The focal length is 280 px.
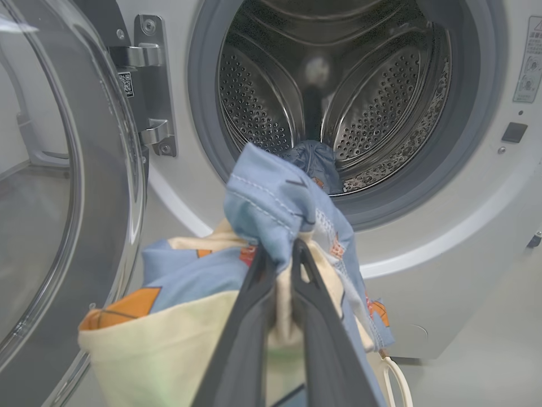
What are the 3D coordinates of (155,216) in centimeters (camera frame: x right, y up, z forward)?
(-14.2, -1.6, 34.6)

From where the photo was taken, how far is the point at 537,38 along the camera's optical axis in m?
0.240

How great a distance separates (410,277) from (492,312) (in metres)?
0.473

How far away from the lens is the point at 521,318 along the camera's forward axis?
0.663 m

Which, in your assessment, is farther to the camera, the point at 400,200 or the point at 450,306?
the point at 450,306

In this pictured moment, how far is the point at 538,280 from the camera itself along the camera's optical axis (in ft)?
2.581

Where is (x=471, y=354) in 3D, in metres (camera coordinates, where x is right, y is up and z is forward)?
(0.426, -0.321, 0.573)

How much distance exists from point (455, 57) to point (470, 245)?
0.238 meters

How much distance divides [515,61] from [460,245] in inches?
8.79

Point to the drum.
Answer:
(380, 96)

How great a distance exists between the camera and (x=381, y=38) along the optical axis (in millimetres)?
481

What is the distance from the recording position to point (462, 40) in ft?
0.877

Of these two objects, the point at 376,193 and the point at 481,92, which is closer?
the point at 481,92

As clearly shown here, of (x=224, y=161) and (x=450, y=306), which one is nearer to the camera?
(x=224, y=161)

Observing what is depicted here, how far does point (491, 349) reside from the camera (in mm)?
585

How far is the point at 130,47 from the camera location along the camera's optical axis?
226 millimetres

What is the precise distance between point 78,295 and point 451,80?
0.416 m

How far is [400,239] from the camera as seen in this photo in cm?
38.4
